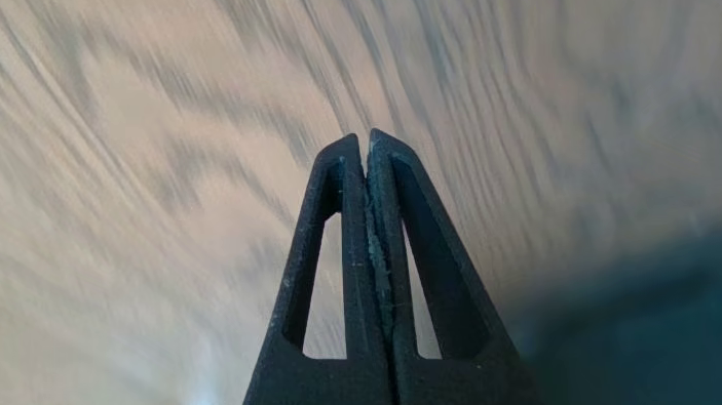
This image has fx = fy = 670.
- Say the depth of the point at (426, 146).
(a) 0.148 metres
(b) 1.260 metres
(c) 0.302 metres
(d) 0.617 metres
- c
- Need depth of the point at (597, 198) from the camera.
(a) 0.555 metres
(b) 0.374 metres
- b
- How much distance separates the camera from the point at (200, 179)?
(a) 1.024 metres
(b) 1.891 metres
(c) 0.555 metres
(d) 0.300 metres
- d
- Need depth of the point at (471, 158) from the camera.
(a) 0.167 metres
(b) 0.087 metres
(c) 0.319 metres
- c
